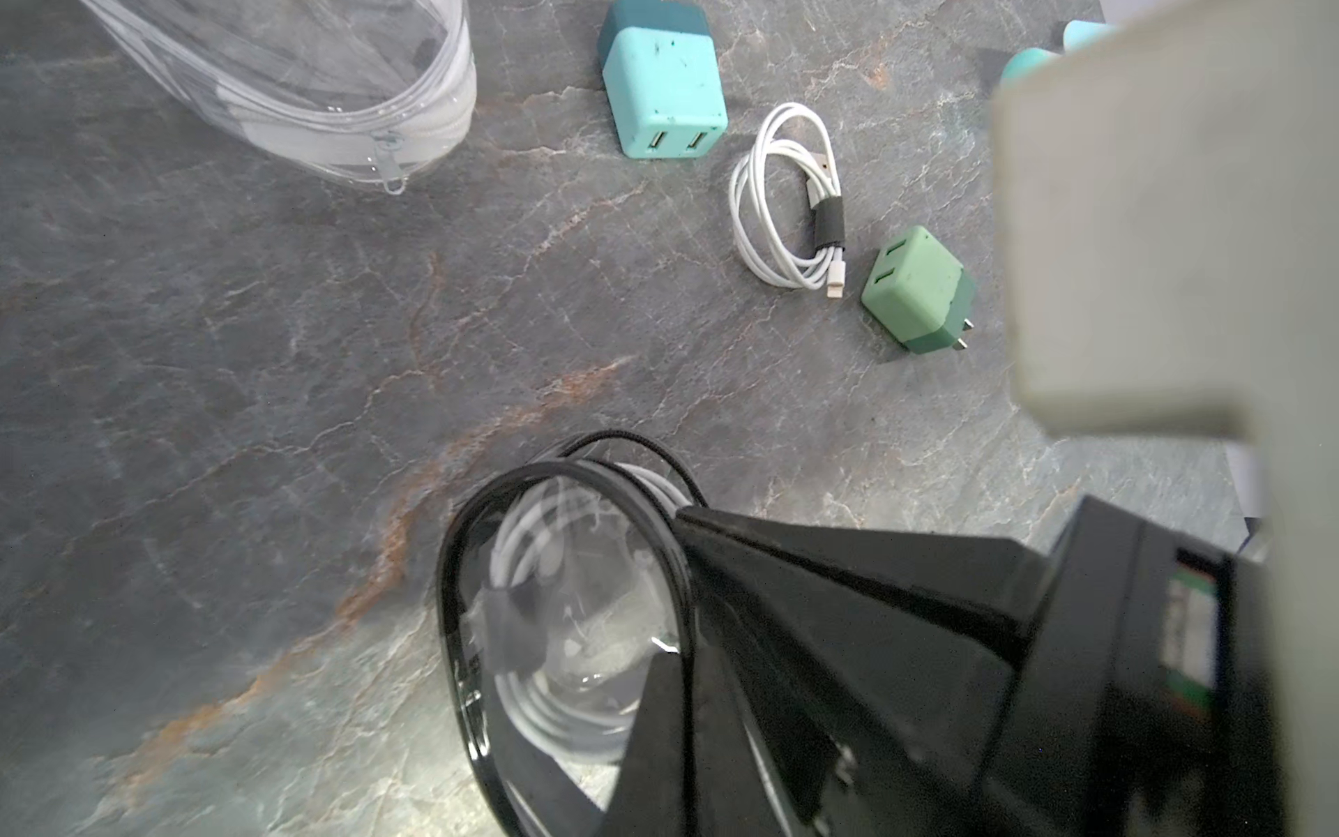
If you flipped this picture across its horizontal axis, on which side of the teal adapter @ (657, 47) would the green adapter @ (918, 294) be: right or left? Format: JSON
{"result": "right"}
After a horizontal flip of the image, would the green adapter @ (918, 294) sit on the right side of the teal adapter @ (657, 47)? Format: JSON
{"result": "no"}
